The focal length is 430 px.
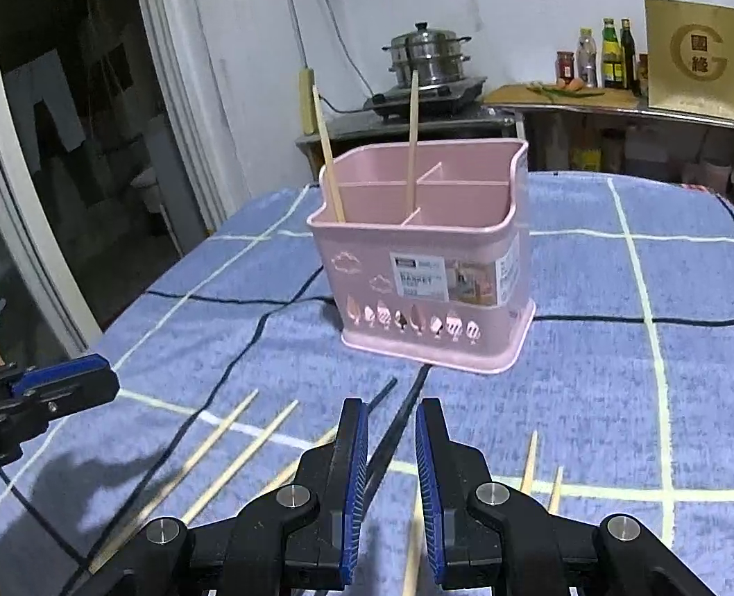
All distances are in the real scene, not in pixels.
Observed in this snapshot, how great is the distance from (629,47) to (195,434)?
1.57 metres

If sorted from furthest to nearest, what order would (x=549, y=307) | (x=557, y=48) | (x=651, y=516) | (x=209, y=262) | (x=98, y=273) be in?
(x=98, y=273) > (x=557, y=48) > (x=209, y=262) > (x=549, y=307) > (x=651, y=516)

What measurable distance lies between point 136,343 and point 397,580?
1.269ft

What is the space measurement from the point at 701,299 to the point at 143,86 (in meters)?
3.17

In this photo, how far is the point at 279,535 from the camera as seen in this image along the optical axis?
0.07 m

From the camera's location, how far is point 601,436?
217 mm

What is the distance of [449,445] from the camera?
0.09 meters

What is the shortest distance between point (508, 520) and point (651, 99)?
3.973ft

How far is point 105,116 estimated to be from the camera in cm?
262.1

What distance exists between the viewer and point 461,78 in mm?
1257

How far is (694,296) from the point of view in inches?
11.38

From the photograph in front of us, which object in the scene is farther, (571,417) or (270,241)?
(270,241)

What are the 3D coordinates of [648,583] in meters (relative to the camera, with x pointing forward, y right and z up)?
(0.046, 0.045, -0.046)

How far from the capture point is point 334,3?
1434 millimetres

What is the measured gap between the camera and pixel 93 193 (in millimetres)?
2970

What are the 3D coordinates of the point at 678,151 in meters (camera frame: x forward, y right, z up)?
(1.097, 1.041, 0.504)

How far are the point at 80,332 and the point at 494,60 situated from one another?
1627 mm

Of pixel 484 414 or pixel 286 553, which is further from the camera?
pixel 484 414

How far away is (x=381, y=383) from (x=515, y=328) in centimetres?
10.3

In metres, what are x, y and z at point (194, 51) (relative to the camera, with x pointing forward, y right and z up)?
(1.047, -0.522, 0.734)

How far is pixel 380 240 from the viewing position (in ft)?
0.90

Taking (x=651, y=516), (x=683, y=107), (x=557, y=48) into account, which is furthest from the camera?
(x=557, y=48)
